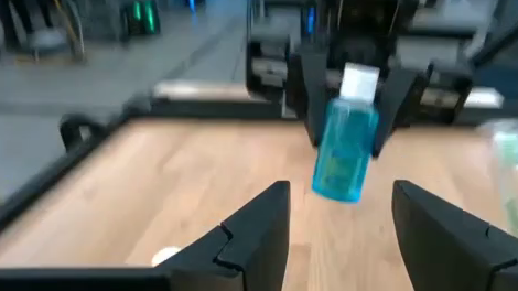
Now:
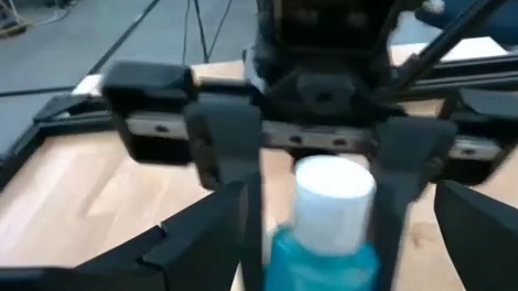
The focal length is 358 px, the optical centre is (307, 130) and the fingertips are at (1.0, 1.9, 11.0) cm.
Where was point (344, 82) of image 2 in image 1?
[371, 46]
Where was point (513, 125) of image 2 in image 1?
[463, 81]
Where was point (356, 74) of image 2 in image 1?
[378, 46]
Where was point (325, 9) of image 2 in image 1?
[365, 15]
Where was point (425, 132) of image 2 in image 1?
[409, 73]
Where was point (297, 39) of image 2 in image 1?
[348, 25]
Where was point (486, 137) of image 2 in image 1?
[449, 91]
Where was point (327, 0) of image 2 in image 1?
[367, 9]
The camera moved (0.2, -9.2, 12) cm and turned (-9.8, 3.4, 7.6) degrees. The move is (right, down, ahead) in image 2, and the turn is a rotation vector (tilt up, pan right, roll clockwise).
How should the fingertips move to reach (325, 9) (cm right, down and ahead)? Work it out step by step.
Match in image 1: (365, 15)
Lens distortion: small
With the camera's turn undone = (365, 15) rotated by (9.8, -3.4, -7.6) degrees = (326, -62)
Shift in y = -62 - 9 = -71 px
Pixels from centre = -62 - 130 = -192 px
Depth = (focal length · move down - pixels from centre · move ahead) / shift = (358 · (-9.2) - (-192) · 12) / (-71) = (-3293.6 - (-2304)) / (-71) = -989.6 / (-71) = 13.9 cm
Right of the camera = (x - centre x) · depth / focal length = (325 - 307) · 13.9 / 358 = 0.7 cm
Down from the camera = (y - centre y) · depth / focal length = (9 - 130) · 13.9 / 358 = -4.7 cm
Offset = (right, down, depth) - fingertips = (0.7, -4.7, 13.9) - (1.0, 1.9, 11.0) = (-0.3, -6.6, 2.9) cm
Between the fingers? no
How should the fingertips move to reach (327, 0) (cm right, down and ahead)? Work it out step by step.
Match in image 1: (367, 9)
Lens distortion: small
With the camera's turn undone = (367, 9) rotated by (9.8, -3.4, -7.6) degrees = (327, -69)
Shift in y = -69 - 0 = -69 px
Pixels from centre = -69 - 130 = -199 px
Depth = (focal length · move down - pixels from centre · move ahead) / shift = (358 · (-9.2) - (-199) · 12) / (-69) = (-3293.6 - (-2388)) / (-69) = -905.6 / (-69) = 13.1 cm
Right of the camera = (x - centre x) · depth / focal length = (327 - 307) · 13.1 / 358 = 0.7 cm
Down from the camera = (y - centre y) · depth / focal length = (0 - 130) · 13.1 / 358 = -4.8 cm
Offset = (right, down, depth) - fingertips = (0.7, -4.8, 13.1) - (1.0, 1.9, 11.0) = (-0.3, -6.7, 2.1) cm
Between the fingers? no
